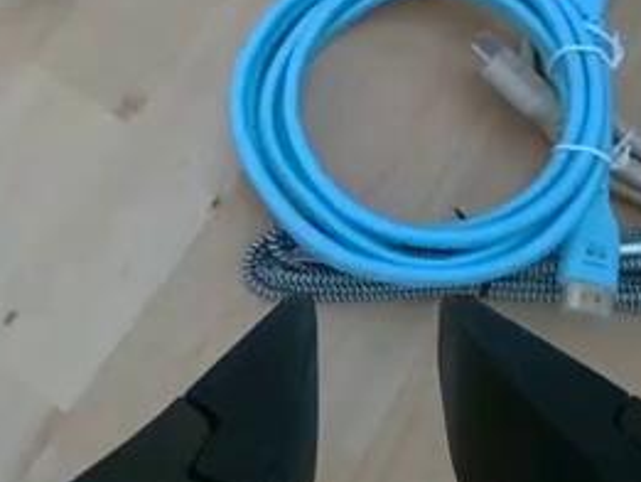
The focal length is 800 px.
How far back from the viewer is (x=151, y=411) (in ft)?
0.928

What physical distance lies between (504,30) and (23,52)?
19.2 cm

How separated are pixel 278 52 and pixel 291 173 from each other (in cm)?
4.9

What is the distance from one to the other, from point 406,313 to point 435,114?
0.258 feet

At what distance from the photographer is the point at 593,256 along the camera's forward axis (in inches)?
10.88

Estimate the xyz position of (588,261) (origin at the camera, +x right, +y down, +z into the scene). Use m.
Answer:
(0.092, 0.007, 0.276)

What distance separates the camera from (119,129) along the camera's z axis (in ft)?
0.986

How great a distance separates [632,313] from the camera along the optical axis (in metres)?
0.298

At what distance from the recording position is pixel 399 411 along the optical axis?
0.289 metres

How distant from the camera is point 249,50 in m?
0.292

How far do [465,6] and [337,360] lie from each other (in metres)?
0.151

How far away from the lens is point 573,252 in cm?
27.9

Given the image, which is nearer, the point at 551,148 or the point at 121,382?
the point at 121,382

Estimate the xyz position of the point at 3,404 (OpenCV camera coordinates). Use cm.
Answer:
(-11.1, 5.7, 28.0)

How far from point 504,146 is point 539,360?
235 millimetres

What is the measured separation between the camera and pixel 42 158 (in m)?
0.296

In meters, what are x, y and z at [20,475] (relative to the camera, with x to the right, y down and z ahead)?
(-0.103, 0.080, 0.276)

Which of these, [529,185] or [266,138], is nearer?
[266,138]

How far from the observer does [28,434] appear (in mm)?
279

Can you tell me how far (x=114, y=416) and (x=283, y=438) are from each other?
0.227m
